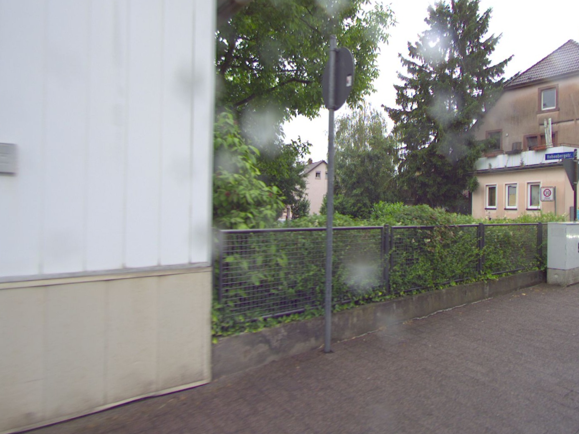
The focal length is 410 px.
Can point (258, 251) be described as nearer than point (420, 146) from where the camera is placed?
Yes

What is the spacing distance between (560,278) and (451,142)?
20.5 meters

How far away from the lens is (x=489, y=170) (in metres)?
23.8

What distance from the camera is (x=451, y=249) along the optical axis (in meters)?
5.78

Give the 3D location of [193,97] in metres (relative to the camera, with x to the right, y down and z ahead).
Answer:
(-0.76, -0.92, 3.30)

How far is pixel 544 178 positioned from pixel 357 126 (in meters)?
26.2

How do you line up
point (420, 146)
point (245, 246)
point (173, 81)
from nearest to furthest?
1. point (173, 81)
2. point (245, 246)
3. point (420, 146)

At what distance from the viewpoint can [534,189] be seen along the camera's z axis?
21368mm

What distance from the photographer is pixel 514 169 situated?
2223 cm

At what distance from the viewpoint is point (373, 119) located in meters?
43.0

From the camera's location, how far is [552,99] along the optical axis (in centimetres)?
2818

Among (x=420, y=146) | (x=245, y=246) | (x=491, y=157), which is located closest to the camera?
(x=245, y=246)

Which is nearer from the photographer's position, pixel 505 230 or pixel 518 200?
pixel 505 230

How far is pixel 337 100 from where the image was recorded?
400 cm

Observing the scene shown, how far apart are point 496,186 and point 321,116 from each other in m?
14.0

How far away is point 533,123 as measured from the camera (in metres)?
26.0

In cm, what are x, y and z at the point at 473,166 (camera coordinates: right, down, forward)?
(1174, -310, 2578)

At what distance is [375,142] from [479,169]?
17600 millimetres

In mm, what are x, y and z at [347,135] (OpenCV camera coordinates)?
(6391, -8624, 45066)

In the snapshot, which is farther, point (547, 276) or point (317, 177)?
point (317, 177)

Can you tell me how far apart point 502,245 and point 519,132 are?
78.4 feet

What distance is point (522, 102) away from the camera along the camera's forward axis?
2662 cm

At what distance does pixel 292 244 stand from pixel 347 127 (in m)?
43.8
